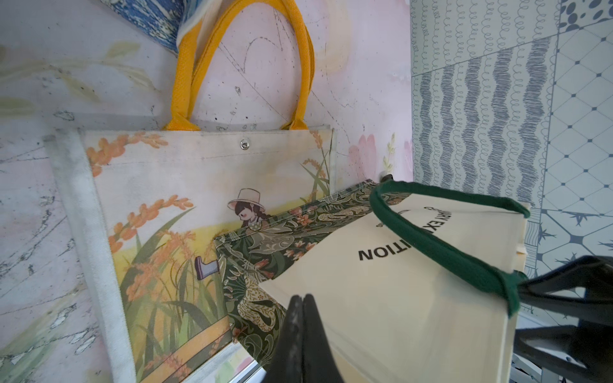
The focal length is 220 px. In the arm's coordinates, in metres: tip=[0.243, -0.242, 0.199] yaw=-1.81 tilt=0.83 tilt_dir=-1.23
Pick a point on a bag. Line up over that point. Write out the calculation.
Bag: pixel (175, 188)
Spot straight below the gripper: (189, 232)
Offset right in the image: about -0.012 m
Offset up in the image: about 0.043 m
Image right, in the arm's axes = (cos(yaw), sin(yaw)) = (cos(-1.81), sin(-1.81)) = (-0.237, -0.972)
Image up, in the arm's axes = (-sin(yaw), cos(yaw)) = (0.972, -0.237)
Move = offset right * image right + offset up * image up = -0.012 * (-0.237, -0.972) + 0.043 * (0.972, -0.237) = (0.045, 0.001) m
Goal = tip + move = (0.243, -0.242) + (0.045, 0.001) = (0.288, -0.241) m
Length of the move = sqrt(0.045^2 + 0.001^2) = 0.045 m
Lined up already (within 0.02 m)? 0.045 >= 0.02, so no
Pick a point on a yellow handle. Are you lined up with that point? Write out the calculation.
Yellow handle: pixel (188, 84)
Spot straight below the gripper: (189, 232)
Offset right in the image: about -0.001 m
Offset up in the image: about 0.135 m
Image right, in the arm's axes = (cos(yaw), sin(yaw)) = (cos(-1.81), sin(-1.81)) = (-0.237, -0.972)
Image up, in the arm's axes = (-sin(yaw), cos(yaw)) = (0.972, -0.237)
Move = offset right * image right + offset up * image up = -0.001 * (-0.237, -0.972) + 0.135 * (0.972, -0.237) = (0.131, -0.031) m
Goal = tip + move = (0.243, -0.242) + (0.131, -0.031) = (0.374, -0.273) m
Length of the move = sqrt(0.131^2 + (-0.031)^2) = 0.135 m
Lined up (within 0.02 m)? 0.135 >= 0.02, so no
